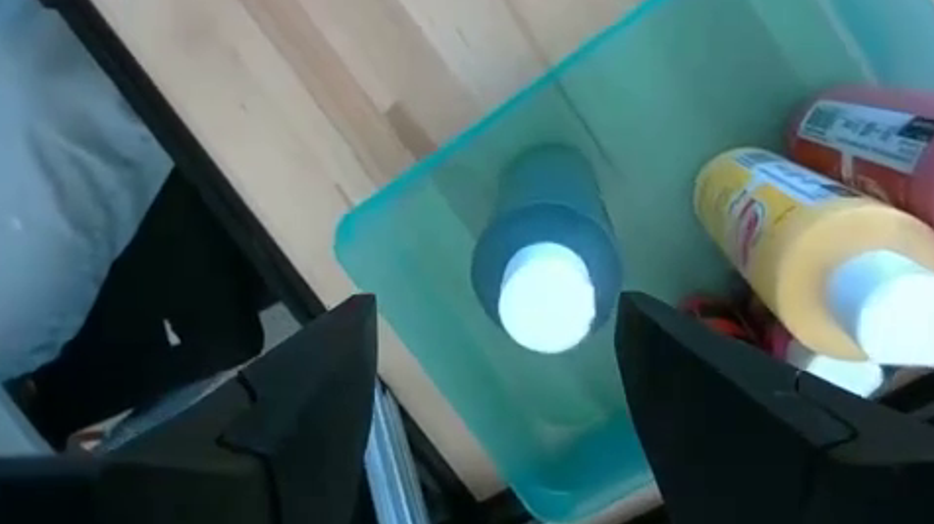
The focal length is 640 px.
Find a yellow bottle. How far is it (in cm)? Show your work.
Location: (817, 242)
Edge pixels: (805, 344), (872, 198)
Size in pixels = sqrt((872 - 805)**2 + (344 - 198)**2) = 161 px
Physical size ~ 4.8 cm
Distance from the camera = focal length * physical size / size in pixels = 640 * 4.8 / 161 = 19.1 cm
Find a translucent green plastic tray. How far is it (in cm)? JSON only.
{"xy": [748, 46], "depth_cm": 30.4}
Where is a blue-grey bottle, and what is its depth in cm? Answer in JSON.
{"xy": [542, 273], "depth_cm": 18.5}
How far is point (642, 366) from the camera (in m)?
0.09
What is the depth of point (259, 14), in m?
0.34
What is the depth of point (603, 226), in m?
0.21
